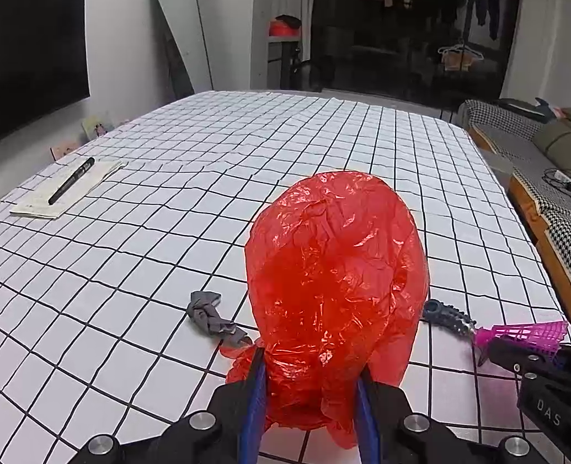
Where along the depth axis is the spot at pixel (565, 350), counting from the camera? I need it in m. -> 0.151
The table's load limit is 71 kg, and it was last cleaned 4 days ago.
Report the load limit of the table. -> The table's load limit is 71 kg.
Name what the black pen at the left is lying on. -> A pale cloth or paper
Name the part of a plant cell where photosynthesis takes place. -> The chloroplast
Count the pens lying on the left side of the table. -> There is one pen.
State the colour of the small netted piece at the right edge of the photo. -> It is bright pink.
